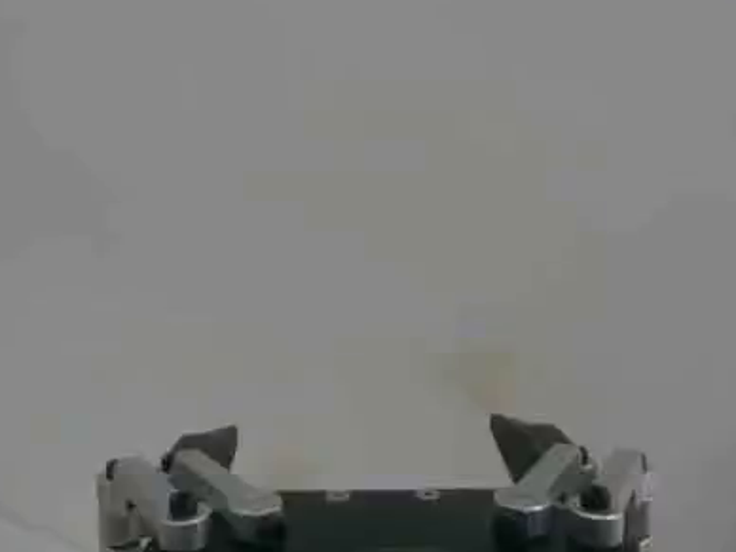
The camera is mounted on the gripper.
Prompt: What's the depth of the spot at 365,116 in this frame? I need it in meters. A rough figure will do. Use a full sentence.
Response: The depth of the spot at 365,116 is 0.61 m.

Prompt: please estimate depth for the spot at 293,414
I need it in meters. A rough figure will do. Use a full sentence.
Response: The depth at the spot at 293,414 is 0.62 m.

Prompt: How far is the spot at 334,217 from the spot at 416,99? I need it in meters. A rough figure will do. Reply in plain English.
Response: Straight-line distance, the spot at 334,217 to the spot at 416,99: 0.14 m.

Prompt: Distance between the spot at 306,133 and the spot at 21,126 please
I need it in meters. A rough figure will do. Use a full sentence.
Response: Between the spot at 306,133 and the spot at 21,126, the distance is 0.30 m.

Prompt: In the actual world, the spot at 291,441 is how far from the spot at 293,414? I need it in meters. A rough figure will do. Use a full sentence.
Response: Measured in 3D, the distance from the spot at 291,441 to the spot at 293,414 is 0.03 m.

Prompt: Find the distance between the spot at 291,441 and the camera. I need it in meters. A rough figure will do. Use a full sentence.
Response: The depth of the spot at 291,441 is 0.62 m.

